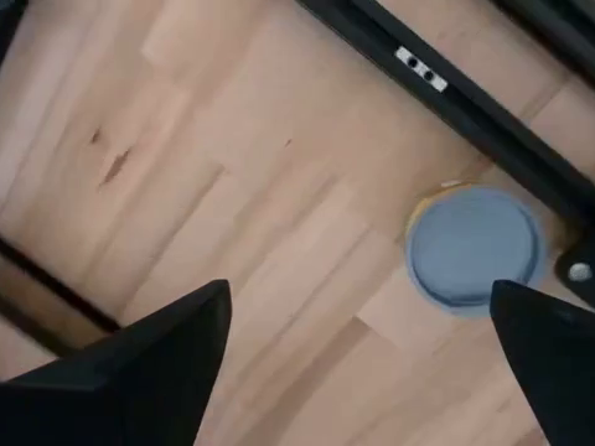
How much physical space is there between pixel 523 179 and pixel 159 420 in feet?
0.634

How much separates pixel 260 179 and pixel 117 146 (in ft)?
0.307

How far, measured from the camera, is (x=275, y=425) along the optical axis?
28.9 centimetres

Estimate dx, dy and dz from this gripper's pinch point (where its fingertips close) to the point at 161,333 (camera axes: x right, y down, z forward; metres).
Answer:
(-0.044, 0.001, -0.033)

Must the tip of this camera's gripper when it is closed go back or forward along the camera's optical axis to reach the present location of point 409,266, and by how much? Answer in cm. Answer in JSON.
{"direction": "forward", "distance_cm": 9.7}

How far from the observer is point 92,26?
245 mm

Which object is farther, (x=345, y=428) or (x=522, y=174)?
(x=345, y=428)

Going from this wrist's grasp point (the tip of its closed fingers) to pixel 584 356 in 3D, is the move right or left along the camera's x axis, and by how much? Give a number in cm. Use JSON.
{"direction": "right", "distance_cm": 3.4}

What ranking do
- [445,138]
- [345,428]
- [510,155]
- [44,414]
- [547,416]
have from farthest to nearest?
1. [345,428]
2. [445,138]
3. [510,155]
4. [547,416]
5. [44,414]

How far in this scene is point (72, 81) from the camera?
256 mm

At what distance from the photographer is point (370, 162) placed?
0.233 meters

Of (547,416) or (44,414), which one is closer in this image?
(44,414)

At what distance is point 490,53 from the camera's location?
19.8cm

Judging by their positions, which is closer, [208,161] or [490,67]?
[490,67]

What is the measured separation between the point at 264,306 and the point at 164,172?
0.106 meters

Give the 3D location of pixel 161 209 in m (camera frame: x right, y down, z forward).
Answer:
(-0.086, -0.008, 0.266)

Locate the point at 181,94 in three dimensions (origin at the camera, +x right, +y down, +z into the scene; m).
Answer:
(-0.067, -0.075, 0.244)

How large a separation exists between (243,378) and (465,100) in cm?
22.6

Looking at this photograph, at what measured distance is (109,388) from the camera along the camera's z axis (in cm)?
5.9

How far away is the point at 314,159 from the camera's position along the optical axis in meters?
0.238

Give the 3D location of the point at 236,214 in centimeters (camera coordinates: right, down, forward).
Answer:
(-3.8, -0.5, 25.7)

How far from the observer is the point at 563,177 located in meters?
0.193

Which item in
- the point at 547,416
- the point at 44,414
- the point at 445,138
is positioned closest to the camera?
the point at 44,414

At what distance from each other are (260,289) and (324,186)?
0.262 feet

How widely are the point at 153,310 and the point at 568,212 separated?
0.856 feet

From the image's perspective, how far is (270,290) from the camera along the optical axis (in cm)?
26.5

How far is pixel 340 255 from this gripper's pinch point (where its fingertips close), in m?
0.143
